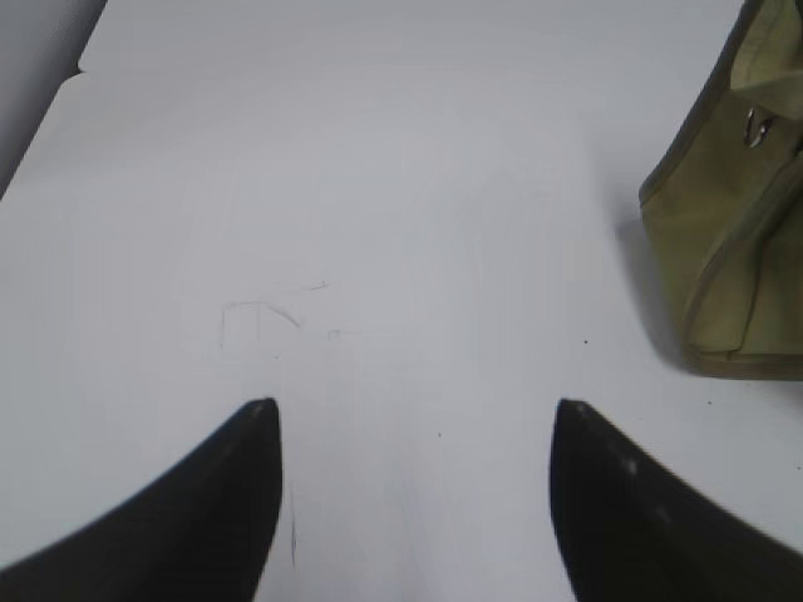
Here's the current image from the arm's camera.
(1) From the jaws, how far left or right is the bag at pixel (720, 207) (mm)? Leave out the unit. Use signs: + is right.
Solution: +147
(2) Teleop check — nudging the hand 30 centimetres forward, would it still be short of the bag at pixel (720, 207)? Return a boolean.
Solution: false
